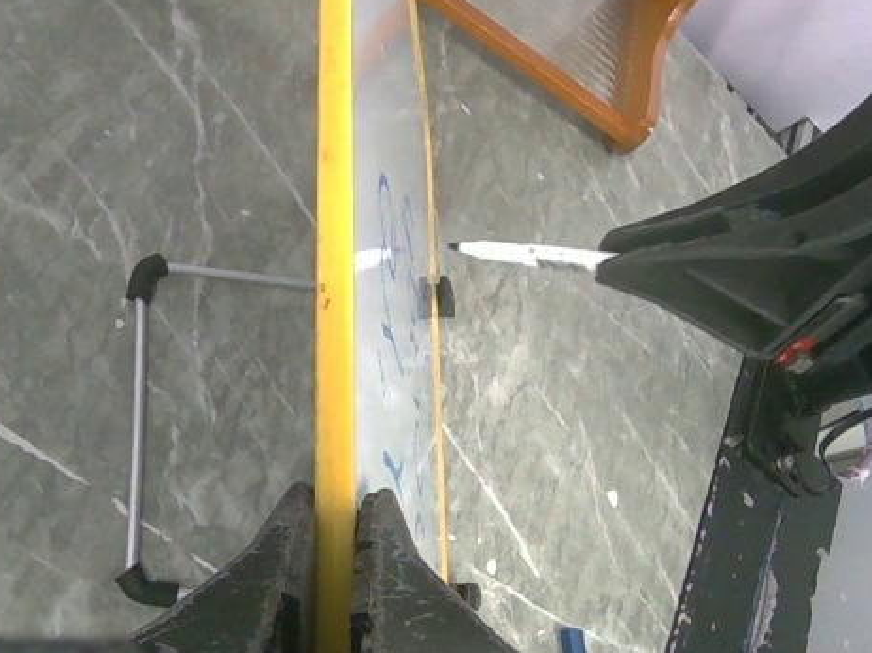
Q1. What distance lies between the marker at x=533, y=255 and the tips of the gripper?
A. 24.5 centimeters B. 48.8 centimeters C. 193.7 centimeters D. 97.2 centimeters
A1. A

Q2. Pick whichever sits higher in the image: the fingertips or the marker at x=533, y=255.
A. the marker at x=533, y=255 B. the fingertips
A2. A

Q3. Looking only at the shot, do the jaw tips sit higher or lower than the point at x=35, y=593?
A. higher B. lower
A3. A

